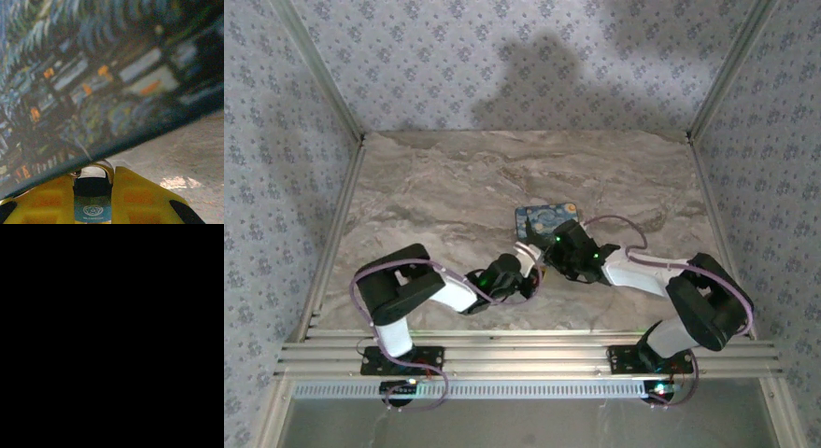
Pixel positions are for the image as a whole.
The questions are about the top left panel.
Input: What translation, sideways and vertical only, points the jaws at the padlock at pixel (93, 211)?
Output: right: 0.0 centimeters and down: 0.3 centimeters
